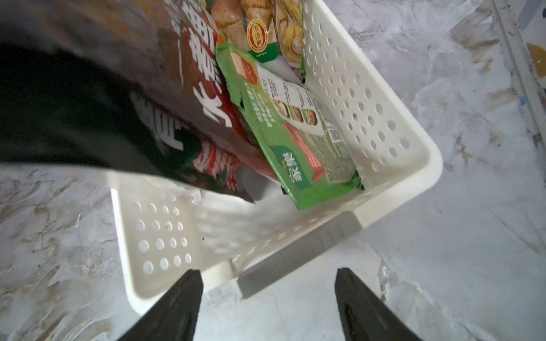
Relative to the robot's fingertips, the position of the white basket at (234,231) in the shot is higher.
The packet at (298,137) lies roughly 89 mm from the fingertips.
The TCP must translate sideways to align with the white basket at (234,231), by 38 mm to the left.
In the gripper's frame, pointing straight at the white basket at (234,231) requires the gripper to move down.
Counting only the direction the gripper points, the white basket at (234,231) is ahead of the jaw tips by 91 mm.
